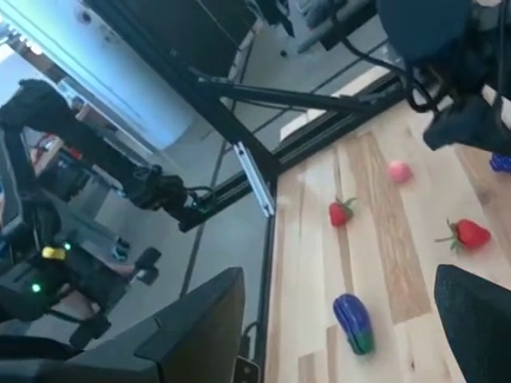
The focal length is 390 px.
Along the tool's pointing axis, how far past the tip is the small red strawberry at [470, 237]? Reply in plain English. The small red strawberry at [470, 237] lies ahead of the gripper tips, along the gripper axis, by 269 mm.
Tell me the sideways distance I'd have to cover to line up with the small red strawberry at [470, 237]. Reply in plain English. The sideways correction needed to align the end effector with the small red strawberry at [470, 237] is 161 mm right.
